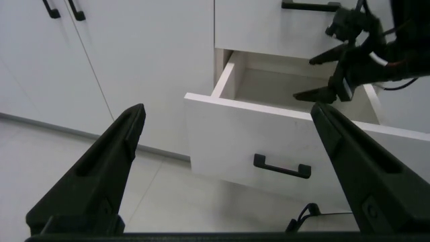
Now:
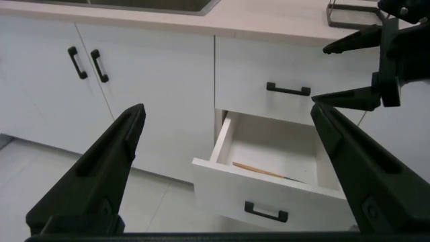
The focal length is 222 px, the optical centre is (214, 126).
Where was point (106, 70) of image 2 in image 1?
[81, 5]
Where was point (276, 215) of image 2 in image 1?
[295, 169]
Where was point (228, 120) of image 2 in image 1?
[231, 65]
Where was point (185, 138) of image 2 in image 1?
[178, 95]
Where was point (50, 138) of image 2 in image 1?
[28, 108]
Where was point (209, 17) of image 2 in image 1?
out of view
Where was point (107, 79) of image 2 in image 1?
[83, 18]
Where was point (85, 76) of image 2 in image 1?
[57, 15]
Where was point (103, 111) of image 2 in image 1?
[82, 64]
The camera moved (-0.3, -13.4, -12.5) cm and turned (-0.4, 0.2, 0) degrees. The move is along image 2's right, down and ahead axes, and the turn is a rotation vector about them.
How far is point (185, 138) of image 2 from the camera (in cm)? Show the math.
Same point in image 1: (178, 95)
Lens distortion: small
With the camera's turn undone = (178, 95) rotated by (0.4, -0.2, 0) degrees = (177, 93)
Shift in y = 93 - 138 = -45 px
Pixels from centre = 93 - 126 = -33 px
Depth = (focal length * move down - pixels from centre * move ahead) / shift = (222 * (-13.4) - (-33) * (-12.5)) / (-45) = (-2974.8 - 412.5) / (-45) = -3387.3 / (-45) = 75.3 cm
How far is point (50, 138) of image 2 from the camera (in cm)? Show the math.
Same point in image 1: (28, 108)
Lens distortion: small
With the camera's turn undone = (28, 108) rotated by (0.4, -0.2, 0) degrees = (27, 106)
Shift in y = 106 - 138 = -32 px
Pixels from centre = 106 - 126 = -20 px
Depth = (focal length * move down - pixels from centre * move ahead) / shift = (222 * (-13.4) - (-20) * (-12.5)) / (-32) = (-2974.8 - 250) / (-32) = -3224.8 / (-32) = 100.8 cm
